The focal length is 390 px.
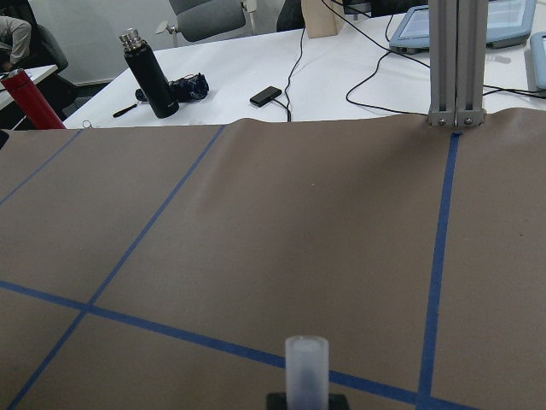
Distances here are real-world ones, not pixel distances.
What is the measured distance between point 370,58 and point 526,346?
834 mm

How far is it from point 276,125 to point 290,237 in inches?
10.71

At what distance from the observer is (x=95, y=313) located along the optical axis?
49.0 centimetres

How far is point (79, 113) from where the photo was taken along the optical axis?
51.34 inches

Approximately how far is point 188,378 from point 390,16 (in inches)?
44.58

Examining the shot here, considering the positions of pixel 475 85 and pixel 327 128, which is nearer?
pixel 475 85

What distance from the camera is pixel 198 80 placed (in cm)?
108.7

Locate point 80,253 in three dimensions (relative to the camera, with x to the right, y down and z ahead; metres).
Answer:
(-0.288, 0.074, 0.588)

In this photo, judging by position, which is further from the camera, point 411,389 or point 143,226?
point 143,226

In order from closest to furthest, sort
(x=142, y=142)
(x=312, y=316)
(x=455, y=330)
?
(x=455, y=330), (x=312, y=316), (x=142, y=142)

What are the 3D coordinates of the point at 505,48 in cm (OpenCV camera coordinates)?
(50.2, -33.5, 84.7)

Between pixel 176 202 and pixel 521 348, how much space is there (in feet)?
1.547

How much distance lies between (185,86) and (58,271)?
0.679 m

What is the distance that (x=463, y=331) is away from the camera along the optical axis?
346 mm

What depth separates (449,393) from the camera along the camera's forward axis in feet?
1.033

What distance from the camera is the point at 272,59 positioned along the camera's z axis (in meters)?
1.173

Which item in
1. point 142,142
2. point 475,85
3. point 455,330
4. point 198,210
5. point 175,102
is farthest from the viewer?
point 175,102

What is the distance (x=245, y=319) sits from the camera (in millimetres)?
421

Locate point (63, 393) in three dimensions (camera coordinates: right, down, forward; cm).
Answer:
(-22.4, 20.3, 41.9)

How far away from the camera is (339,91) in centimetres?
92.5

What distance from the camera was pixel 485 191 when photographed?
17.74 inches

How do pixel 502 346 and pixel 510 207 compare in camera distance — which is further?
pixel 510 207

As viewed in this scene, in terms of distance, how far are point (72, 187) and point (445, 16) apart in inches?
26.31
